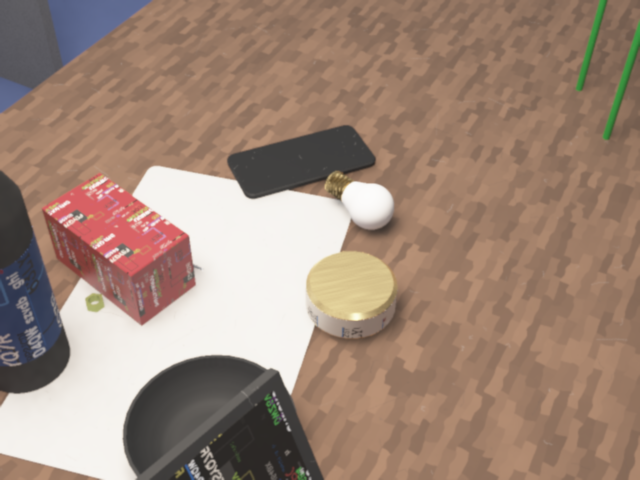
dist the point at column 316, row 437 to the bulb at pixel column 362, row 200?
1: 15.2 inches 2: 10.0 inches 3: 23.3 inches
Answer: 2
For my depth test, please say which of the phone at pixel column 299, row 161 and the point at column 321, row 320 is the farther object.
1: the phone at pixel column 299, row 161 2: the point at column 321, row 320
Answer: 1
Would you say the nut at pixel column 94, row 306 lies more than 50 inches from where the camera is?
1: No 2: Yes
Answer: 1
